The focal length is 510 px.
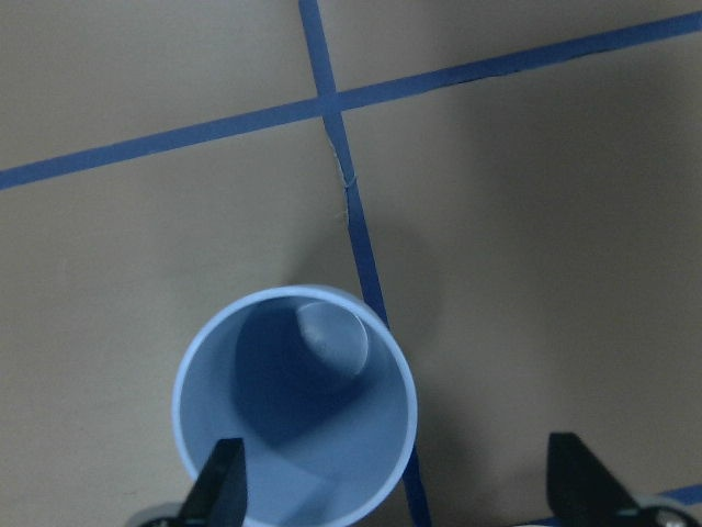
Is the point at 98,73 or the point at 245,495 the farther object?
the point at 98,73

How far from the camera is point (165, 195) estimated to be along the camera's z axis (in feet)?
0.92

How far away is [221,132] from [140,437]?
0.18 meters

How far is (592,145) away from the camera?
0.27 metres

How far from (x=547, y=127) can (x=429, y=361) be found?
14.0cm

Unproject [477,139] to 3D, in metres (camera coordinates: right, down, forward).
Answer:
(0.062, -0.065, 0.272)

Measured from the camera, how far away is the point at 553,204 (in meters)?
0.28

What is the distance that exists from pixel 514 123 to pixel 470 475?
0.20m

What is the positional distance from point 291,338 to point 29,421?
164mm

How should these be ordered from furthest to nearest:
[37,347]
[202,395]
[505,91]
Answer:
[37,347] → [505,91] → [202,395]

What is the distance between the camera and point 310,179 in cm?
27.6

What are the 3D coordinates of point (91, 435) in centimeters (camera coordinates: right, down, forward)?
(-15.5, 10.0, 29.6)

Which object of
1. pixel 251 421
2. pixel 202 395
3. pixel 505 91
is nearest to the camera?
pixel 202 395

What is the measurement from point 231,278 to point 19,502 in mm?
188

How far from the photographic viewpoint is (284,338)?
277 millimetres

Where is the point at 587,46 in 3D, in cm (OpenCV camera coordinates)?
(11.5, -10.9, 25.9)

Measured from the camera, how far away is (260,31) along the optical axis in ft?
0.88

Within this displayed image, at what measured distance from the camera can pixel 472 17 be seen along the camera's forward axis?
26.5 cm

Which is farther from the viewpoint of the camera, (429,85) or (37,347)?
(37,347)

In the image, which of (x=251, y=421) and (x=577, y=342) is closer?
(x=251, y=421)

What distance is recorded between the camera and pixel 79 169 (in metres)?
0.28

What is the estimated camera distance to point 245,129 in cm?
27.2

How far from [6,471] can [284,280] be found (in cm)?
20.3
